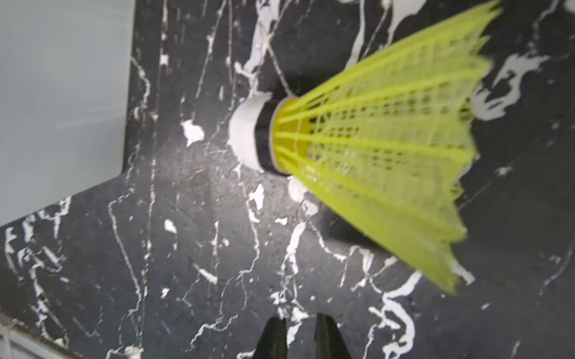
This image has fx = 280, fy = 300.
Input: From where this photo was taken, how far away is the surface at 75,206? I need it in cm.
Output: 16.6
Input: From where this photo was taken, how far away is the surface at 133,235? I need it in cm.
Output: 16.0
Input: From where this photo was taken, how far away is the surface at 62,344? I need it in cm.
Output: 22.0
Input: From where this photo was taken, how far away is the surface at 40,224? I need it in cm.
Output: 18.1
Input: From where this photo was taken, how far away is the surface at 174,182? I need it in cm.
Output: 14.0
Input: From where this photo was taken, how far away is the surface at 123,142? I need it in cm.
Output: 14.1
